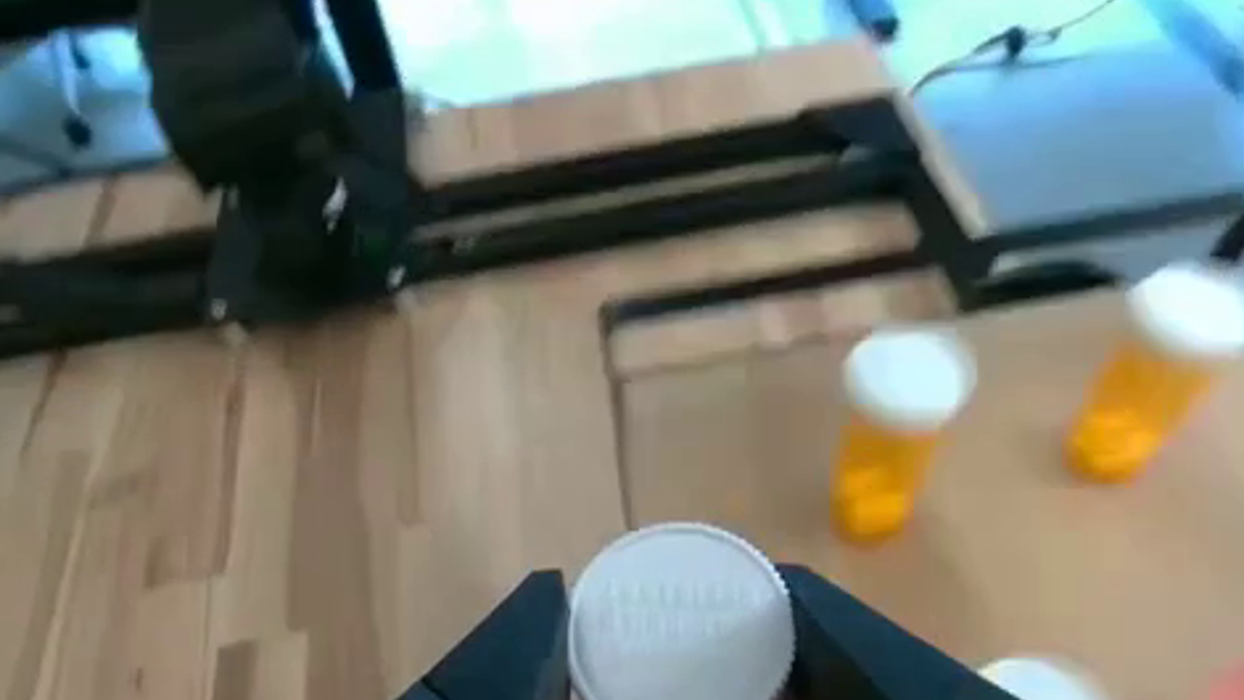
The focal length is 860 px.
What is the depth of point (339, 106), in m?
0.467
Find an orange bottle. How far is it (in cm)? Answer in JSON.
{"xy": [1195, 302], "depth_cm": 19.7}
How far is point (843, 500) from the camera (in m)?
0.233
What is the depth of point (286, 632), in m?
0.403
